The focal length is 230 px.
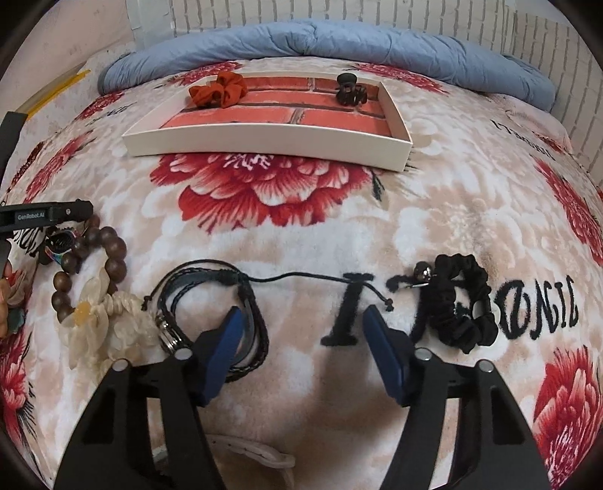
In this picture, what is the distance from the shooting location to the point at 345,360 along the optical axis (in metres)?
0.11

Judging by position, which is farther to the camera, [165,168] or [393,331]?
[165,168]

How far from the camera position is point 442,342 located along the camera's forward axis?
0.352ft

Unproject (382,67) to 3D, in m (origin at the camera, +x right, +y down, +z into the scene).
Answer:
(0.247, -0.556, 0.527)

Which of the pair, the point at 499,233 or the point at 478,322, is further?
the point at 499,233

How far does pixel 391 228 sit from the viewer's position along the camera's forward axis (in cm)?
16.4

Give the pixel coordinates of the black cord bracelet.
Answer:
(211, 294)

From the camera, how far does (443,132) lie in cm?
25.4

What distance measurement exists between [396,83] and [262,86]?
0.907 ft

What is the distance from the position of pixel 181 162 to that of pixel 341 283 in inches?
8.16

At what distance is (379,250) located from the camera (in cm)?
15.1

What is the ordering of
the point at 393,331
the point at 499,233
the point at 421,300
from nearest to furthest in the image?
the point at 393,331 → the point at 421,300 → the point at 499,233

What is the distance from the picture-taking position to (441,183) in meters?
0.19

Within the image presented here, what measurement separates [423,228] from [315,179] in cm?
10.0

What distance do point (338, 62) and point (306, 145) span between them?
22.76 inches

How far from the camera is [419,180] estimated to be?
0.20 meters

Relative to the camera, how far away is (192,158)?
218 mm

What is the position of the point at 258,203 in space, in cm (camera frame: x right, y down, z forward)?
(-3.4, -3.4, 17.6)
